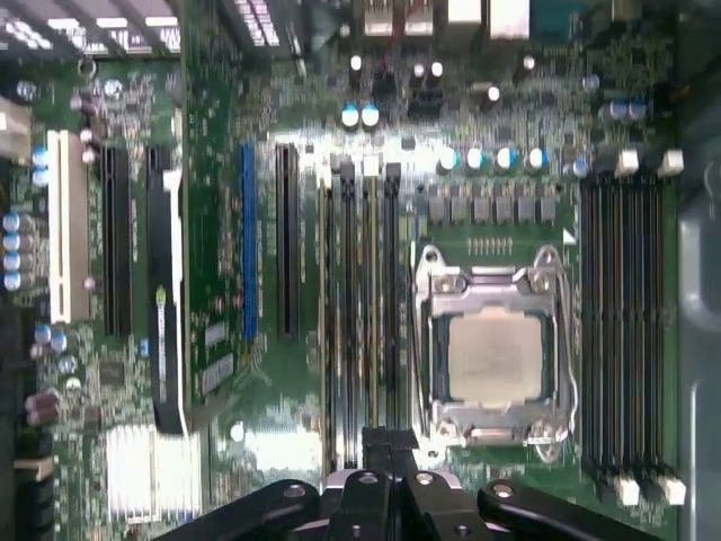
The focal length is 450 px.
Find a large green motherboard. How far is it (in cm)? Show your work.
Pixel: (309, 214)
Endpoints: (91, 271), (673, 270)
Span in the image = √((673 − 91)² + (271 − 270)²) = 582 px
True span ≈ 28.0 cm
Distance from the camera = focal length × true span ÷ span in the image = 450 × 28.0 ÷ 582 = 21.6 cm
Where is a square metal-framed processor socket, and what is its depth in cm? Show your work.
Pixel: (493, 380)
Endpoints: (495, 267), (495, 443)
Span in the image = 443 − 267 = 176 px
True span ≈ 8.3 cm
Distance from the camera = focal length × true span ÷ span in the image = 450 × 8.3 ÷ 176 = 21.2 cm
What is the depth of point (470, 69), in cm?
21.2
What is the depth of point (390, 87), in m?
0.211
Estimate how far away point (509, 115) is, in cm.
21.2
